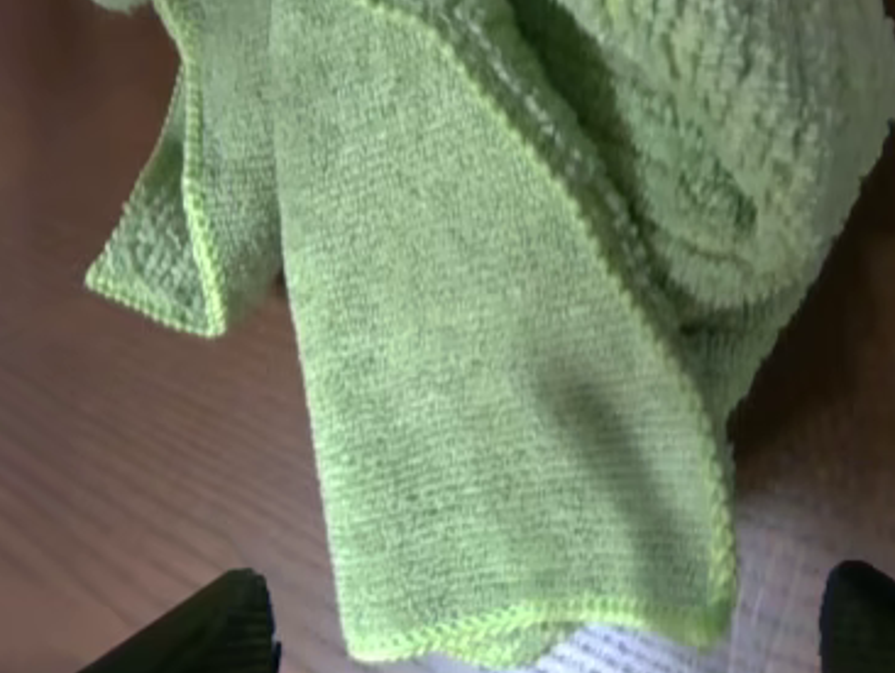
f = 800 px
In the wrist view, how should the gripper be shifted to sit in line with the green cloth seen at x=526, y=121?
left 0.0in, up 2.1in
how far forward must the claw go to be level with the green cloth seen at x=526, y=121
1.3in
